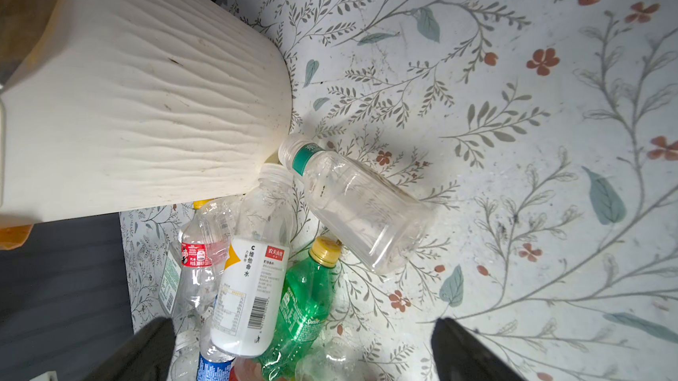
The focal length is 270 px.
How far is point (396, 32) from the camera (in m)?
0.248
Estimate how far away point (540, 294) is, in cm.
18.5
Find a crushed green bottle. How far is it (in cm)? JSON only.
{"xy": [308, 287], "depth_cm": 27.8}
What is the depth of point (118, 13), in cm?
17.8
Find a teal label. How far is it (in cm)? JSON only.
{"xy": [310, 149], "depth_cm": 27.0}
